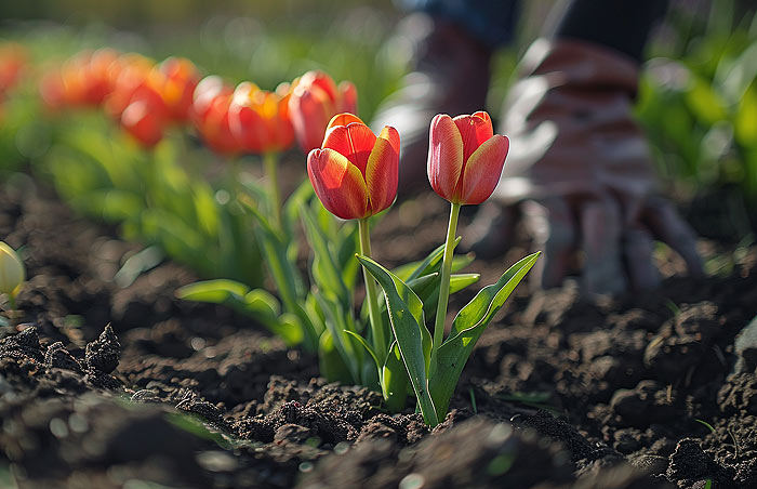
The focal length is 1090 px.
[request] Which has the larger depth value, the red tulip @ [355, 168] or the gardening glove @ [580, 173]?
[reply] gardening glove
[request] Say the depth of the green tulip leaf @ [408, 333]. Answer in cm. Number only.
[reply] 64.5
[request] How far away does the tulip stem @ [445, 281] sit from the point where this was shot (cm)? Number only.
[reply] 65.2
